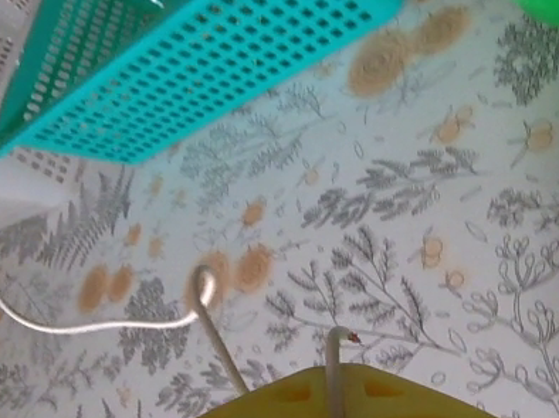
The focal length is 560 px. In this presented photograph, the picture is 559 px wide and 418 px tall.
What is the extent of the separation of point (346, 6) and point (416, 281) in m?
0.16

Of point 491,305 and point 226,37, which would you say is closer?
point 491,305

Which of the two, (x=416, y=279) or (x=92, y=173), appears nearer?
(x=416, y=279)

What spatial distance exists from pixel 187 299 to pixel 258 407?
0.29m

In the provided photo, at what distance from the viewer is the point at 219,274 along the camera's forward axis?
353 mm

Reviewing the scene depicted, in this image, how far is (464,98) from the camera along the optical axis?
26.7 cm

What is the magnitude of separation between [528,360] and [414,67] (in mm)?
168

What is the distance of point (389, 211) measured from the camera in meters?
0.27

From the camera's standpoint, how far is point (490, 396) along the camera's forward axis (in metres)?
0.21

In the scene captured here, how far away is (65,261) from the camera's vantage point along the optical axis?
20.28 inches

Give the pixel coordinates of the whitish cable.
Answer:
(336,354)

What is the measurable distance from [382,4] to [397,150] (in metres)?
0.09

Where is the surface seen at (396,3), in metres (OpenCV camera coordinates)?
(0.068, -0.120, 0.312)

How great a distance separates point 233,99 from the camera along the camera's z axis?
391 mm

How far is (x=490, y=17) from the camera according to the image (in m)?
0.27

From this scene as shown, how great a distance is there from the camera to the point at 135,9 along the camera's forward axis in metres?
0.56

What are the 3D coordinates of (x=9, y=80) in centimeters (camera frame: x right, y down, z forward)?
(-22.3, -10.7, 47.2)

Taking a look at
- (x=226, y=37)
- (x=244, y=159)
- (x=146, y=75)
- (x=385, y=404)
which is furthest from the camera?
(x=244, y=159)
